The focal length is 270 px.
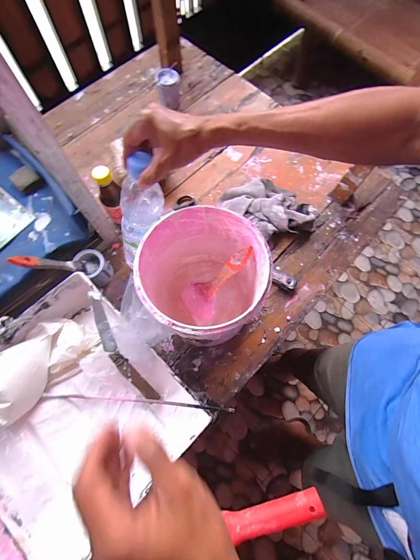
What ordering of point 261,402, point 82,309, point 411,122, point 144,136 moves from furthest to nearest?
point 261,402
point 82,309
point 144,136
point 411,122

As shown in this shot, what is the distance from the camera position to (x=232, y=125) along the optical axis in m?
0.308

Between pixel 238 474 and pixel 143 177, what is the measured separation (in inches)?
46.07

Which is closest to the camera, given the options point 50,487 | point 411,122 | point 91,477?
point 91,477

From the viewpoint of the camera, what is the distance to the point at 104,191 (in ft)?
1.659

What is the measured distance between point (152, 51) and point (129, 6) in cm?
53.7

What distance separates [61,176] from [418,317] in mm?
1567

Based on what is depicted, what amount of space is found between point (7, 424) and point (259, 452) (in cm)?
97.7

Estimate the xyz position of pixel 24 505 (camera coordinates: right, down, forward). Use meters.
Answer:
(-0.269, 0.326, 0.393)

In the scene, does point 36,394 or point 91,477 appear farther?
point 36,394

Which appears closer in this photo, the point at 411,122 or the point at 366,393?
the point at 411,122

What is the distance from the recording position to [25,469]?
40.9cm

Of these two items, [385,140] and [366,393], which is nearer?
[385,140]

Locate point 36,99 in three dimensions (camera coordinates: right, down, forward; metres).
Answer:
(-0.645, -0.671, 1.008)

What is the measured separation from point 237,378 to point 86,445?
0.887 ft

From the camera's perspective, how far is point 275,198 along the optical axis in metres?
0.577

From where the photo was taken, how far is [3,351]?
1.510 ft

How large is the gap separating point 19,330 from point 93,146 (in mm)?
457

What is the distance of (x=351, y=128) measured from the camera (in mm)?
289

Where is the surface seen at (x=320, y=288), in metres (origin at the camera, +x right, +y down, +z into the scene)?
(0.224, 0.018, 0.552)

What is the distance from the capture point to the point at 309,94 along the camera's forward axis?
1786 mm

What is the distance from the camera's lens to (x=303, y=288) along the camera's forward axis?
55.4 cm

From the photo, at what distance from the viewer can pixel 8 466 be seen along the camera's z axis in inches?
15.77
